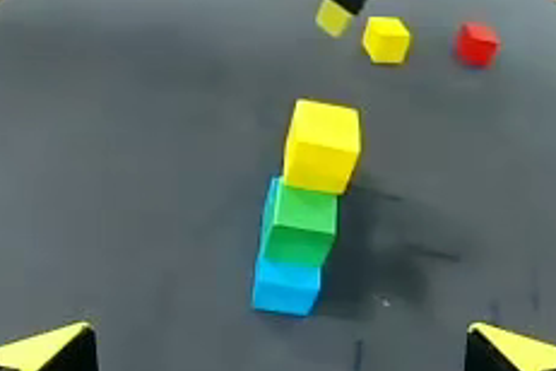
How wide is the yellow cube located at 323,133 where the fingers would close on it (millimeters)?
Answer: 32 mm
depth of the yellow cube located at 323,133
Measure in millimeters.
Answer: 231 mm
